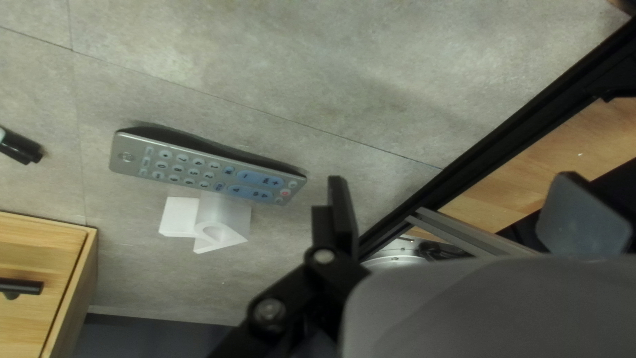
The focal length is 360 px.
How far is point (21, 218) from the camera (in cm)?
37.3
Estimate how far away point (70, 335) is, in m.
0.410
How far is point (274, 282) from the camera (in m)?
0.561
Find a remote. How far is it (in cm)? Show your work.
Position in the image: (160, 154)
Edge pixels: (112, 144), (303, 184)
Apparent size = sqrt((303 - 112)^2 + (184 - 144)^2) = 195 px
True size: about 15.0 cm
Depth = focal length * true size / apparent size = 360 * 15.0 / 195 = 27.7 cm
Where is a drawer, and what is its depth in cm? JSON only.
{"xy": [47, 248], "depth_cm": 36.9}
